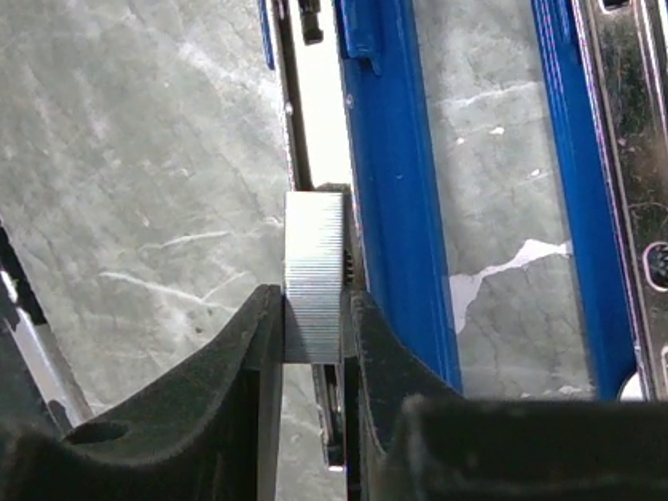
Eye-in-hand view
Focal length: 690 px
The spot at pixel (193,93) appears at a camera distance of 7.5 inches.
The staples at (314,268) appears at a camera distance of 5.7 inches.
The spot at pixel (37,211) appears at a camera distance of 8.8 inches.
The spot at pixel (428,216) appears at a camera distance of 6.6 inches.
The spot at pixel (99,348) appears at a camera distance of 9.0 inches.
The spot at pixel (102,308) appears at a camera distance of 8.8 inches.
